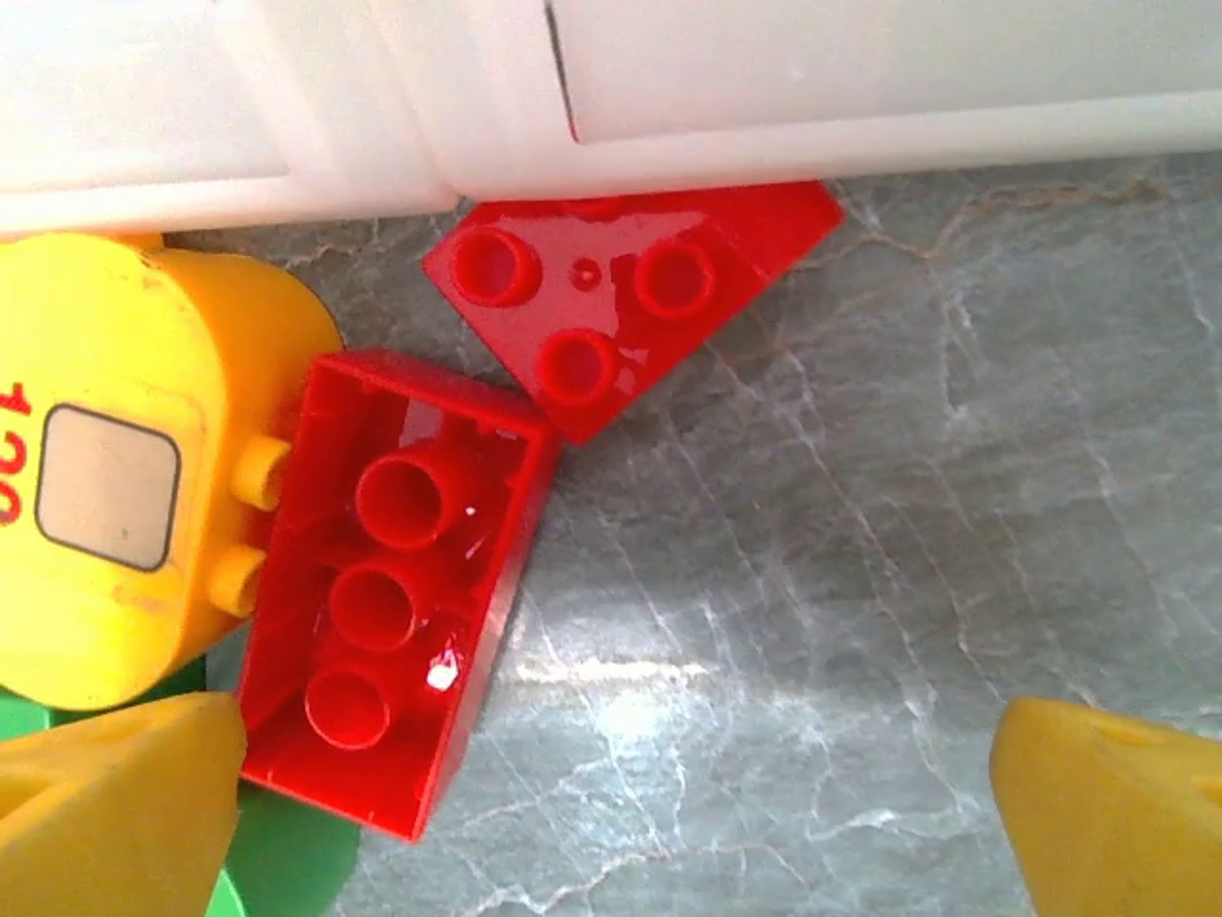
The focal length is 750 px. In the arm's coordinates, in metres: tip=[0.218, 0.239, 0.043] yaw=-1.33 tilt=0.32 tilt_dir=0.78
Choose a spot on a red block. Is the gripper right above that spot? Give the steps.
Red block: at (587, 295)
Where the gripper would land: (651, 638)
Gap right in the image ≈ -0.006 m
Gap up in the image ≈ 0.054 m
Image right, in the arm's axes = (cos(yaw), sin(yaw)) = (cos(-1.33), sin(-1.33)) = (0.238, -0.971)
Image up, in the arm's axes = (-sin(yaw), cos(yaw)) = (0.971, 0.238)
Move = gap right × image right + gap up × image up = -0.006 × (0.238, -0.971) + 0.054 × (0.971, 0.238) = (0.051, 0.019) m
Goal = tip + move = (0.218, 0.239) + (0.051, 0.019) = (0.269, 0.258) m
Distance to move = √(0.051² + 0.019²) = 0.054 m
Lined up (within 0.02 m)? 0.054 ≥ 0.02, so no
